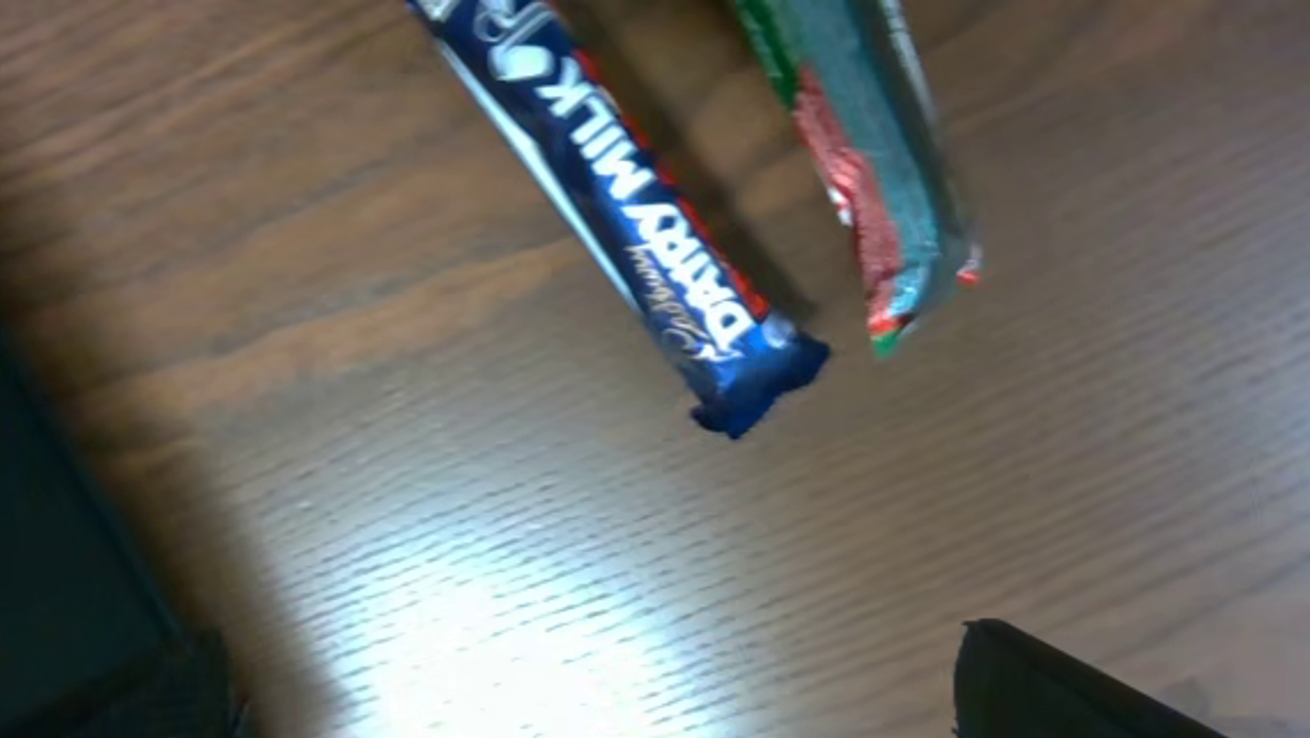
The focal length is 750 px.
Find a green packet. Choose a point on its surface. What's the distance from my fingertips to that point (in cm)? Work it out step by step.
Where the fingertips would meet: at (579, 684), depth ≈ 9.5 cm
Green packet: at (830, 44), depth ≈ 16.0 cm
Ahead = object depth - fingertip depth = 16.0 - 9.5 = 6.5 cm
Right of the fingertips ≈ 5.4 cm
Down from the fingertips ≈ -11.4 cm
Straight-line distance = √(ahead² + right² + down²) = √(6.5² + 5.4² + (-11.4)²) = 14.2 cm
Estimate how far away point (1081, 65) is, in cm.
18.6
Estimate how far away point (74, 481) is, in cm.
21.0
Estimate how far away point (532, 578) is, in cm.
22.1
